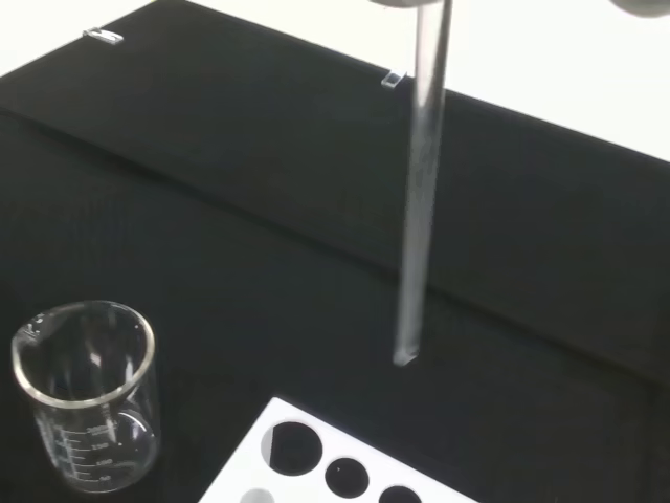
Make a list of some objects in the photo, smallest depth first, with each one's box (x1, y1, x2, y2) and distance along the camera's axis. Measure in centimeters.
- white rack with holes: [201, 398, 473, 503]; 31.8 cm
- glass beaker: [12, 301, 160, 493]; 37.3 cm

